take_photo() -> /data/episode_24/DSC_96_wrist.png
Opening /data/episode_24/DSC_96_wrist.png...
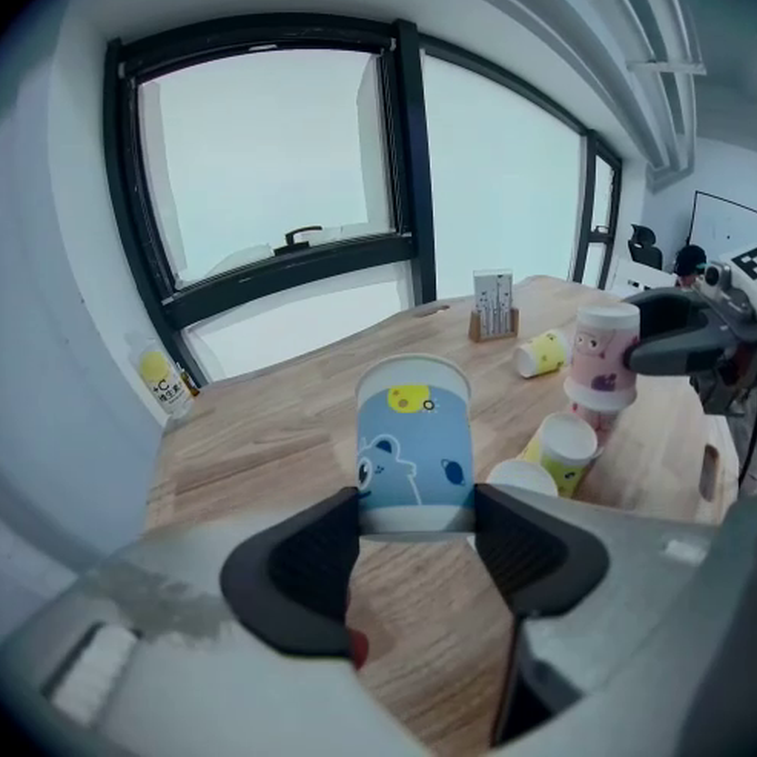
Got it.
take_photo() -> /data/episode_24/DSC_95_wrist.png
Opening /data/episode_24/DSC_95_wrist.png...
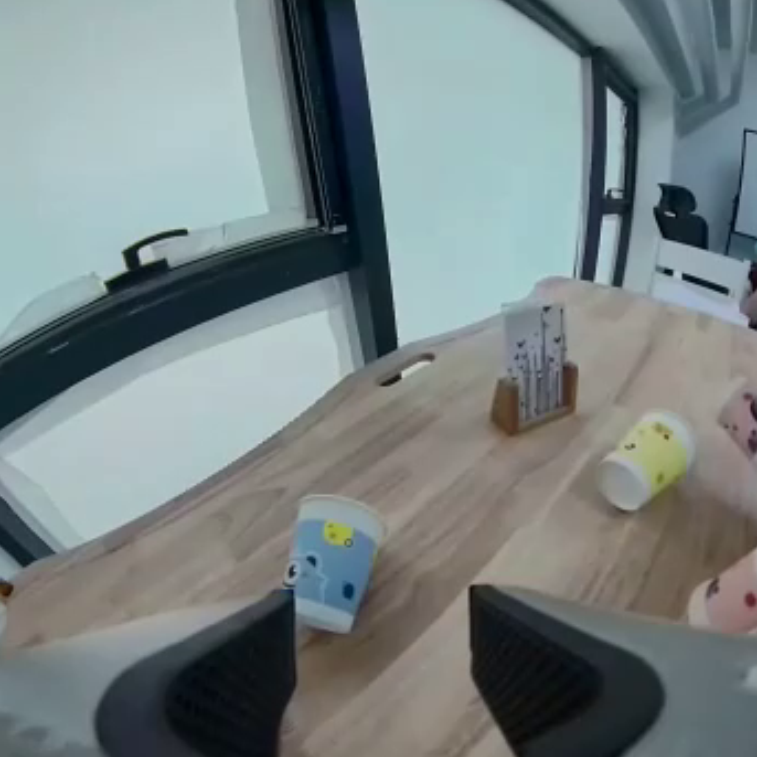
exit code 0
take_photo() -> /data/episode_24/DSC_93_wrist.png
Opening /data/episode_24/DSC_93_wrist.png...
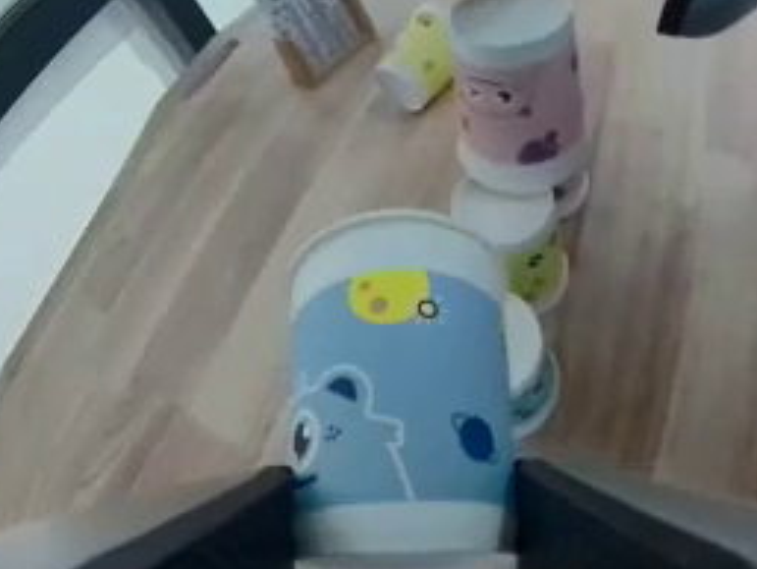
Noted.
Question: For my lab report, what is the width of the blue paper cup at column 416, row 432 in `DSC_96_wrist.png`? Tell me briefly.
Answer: Looks like 2.0 inches.

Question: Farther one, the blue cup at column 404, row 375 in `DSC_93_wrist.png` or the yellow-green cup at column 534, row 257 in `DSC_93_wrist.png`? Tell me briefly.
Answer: The yellow-green cup, by depth.

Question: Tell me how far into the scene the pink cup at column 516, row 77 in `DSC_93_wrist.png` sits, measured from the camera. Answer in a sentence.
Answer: It's 6.8 inches away.

